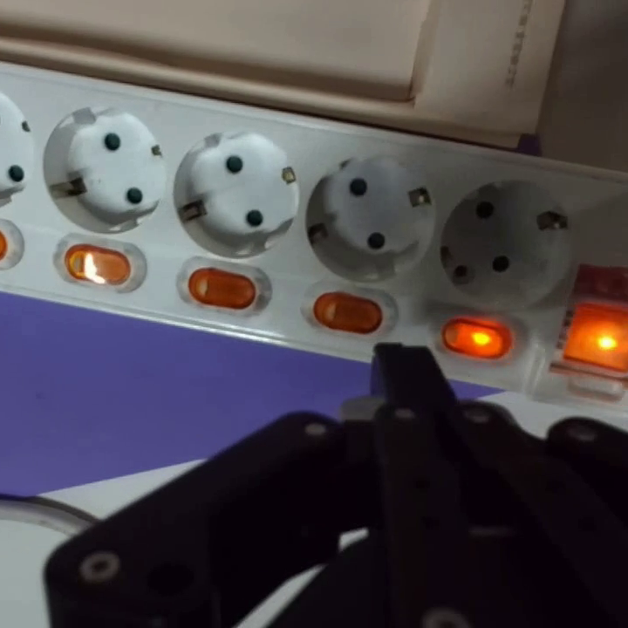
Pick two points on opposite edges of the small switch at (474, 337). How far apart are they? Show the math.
True size ≈ 2.4 cm
Edges: (440, 335), (513, 341)
Size in pixels = √((513 - 440)² + (341 - 335)²) = 73 px
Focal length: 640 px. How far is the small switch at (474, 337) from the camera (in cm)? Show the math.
Depth = focal length · true size / size in pixels = 640 · 2.4 / 73 = 21.0 cm
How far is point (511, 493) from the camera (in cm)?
9.9
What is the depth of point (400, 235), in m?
0.220
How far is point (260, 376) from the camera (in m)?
0.262
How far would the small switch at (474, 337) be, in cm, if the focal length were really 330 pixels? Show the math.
Depth = focal length · true size / size in pixels = 330 · 2.4 / 73 = 10.8 cm
